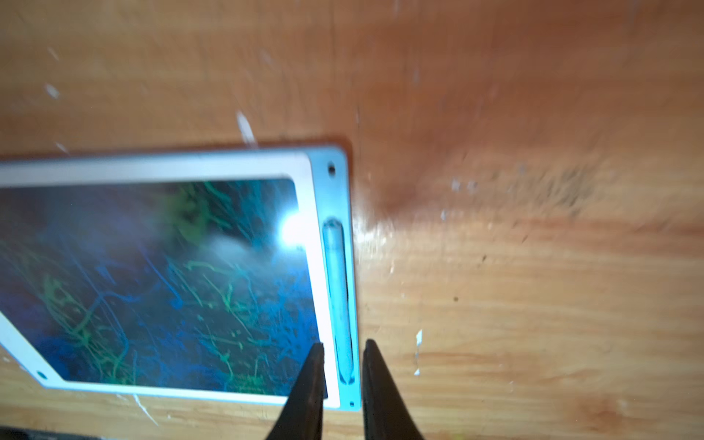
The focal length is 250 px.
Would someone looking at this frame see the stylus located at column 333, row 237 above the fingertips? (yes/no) Yes
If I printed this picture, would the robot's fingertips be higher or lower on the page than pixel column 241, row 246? Lower
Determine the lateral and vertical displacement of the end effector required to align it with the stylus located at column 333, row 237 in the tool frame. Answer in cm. 0.7 centimeters to the left / 2.4 centimeters up
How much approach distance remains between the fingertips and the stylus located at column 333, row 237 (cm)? Roughly 4.3 centimeters
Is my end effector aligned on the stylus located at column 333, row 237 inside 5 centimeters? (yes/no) Yes
